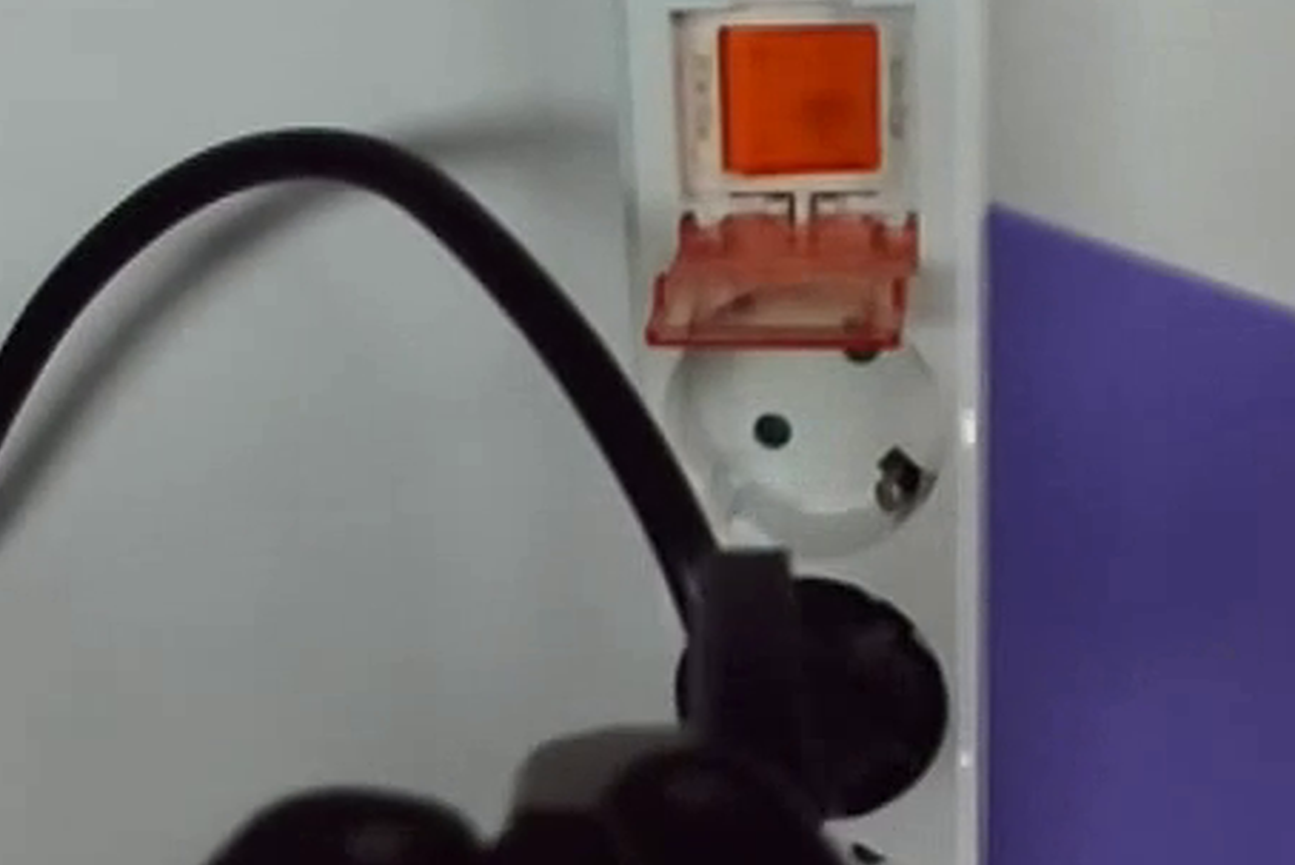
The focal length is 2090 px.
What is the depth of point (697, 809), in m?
0.12
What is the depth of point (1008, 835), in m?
0.36
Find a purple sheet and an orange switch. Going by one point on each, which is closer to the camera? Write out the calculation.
Purple sheet: pixel (1247, 461), depth ≈ 32.9 cm
Orange switch: pixel (805, 75), depth ≈ 27.5 cm
Compare the depths: 27.5 < 32.9
Closer: orange switch
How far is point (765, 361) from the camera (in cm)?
28.8
